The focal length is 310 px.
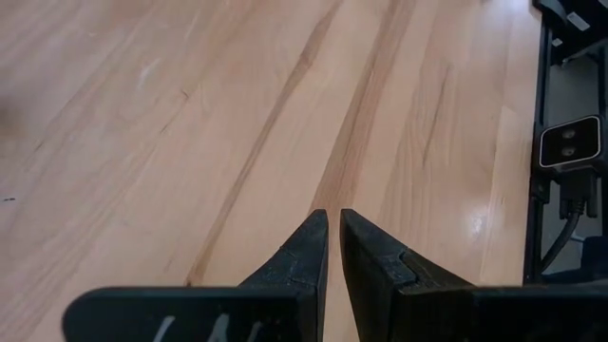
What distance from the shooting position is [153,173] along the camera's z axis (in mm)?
160

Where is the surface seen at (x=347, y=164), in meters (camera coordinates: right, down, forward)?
(0.027, -0.006, 0.205)

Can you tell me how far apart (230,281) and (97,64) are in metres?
0.137

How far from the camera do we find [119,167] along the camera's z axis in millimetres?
155

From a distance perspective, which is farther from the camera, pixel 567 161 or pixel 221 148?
pixel 567 161

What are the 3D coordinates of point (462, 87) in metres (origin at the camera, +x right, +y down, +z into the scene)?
(0.138, -0.076, 0.271)

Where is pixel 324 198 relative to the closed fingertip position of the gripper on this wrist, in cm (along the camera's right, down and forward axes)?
(0.1, -0.4, 8.3)

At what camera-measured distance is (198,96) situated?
0.180 metres

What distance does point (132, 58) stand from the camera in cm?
17.2

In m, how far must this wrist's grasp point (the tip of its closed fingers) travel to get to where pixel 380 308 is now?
0.046

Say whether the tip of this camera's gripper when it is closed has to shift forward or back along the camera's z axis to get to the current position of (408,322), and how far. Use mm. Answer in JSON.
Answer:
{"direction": "back", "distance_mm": 58}

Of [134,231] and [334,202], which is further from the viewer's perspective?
[334,202]

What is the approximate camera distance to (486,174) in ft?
0.832

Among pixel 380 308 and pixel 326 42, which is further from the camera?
pixel 326 42

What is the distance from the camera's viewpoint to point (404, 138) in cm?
23.0

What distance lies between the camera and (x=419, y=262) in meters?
0.067

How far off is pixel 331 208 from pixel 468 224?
0.378 feet

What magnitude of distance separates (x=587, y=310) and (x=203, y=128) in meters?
0.173

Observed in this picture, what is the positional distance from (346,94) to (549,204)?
0.210 meters

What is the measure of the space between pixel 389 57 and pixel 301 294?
0.806 feet

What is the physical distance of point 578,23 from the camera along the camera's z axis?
53.4cm

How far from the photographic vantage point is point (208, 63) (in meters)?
0.188

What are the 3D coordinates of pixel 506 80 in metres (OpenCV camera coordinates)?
(0.197, -0.093, 0.300)

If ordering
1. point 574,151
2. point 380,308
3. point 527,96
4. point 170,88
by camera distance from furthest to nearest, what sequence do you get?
point 527,96 → point 574,151 → point 170,88 → point 380,308

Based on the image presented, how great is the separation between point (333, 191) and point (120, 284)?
0.407ft

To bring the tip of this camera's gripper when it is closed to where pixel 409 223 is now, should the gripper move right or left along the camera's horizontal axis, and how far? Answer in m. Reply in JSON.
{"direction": "right", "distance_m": 0.061}

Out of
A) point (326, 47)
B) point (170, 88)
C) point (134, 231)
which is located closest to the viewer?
point (134, 231)
